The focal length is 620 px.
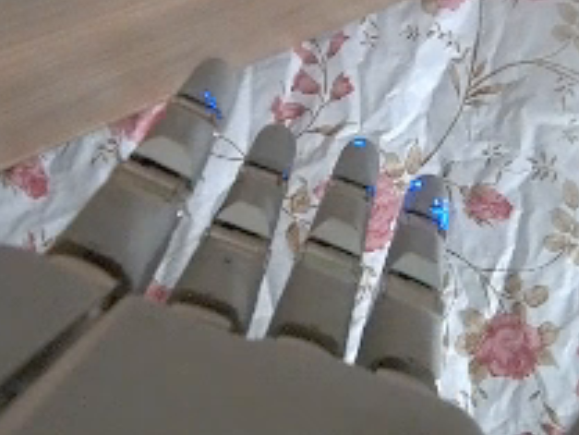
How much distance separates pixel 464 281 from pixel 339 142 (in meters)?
0.159

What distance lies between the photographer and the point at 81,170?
524 millimetres

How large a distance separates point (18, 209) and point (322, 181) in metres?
0.246

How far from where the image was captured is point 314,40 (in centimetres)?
53.8

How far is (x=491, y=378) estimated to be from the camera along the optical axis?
1.759ft

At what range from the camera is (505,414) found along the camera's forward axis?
0.534m

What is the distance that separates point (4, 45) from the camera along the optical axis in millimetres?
322

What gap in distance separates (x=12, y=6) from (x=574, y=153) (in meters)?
0.453

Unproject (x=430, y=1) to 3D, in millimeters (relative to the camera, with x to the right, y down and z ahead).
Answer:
(130, -181, 545)

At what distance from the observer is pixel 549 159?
53.4cm

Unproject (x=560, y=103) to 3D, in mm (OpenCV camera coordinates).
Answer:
(248, -96, 536)

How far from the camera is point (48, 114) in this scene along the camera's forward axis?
1.442 ft

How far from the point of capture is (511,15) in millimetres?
548

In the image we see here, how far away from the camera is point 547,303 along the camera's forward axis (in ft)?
1.732

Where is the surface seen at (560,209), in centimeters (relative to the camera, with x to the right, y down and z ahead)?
(24.4, -0.7, 53.0)
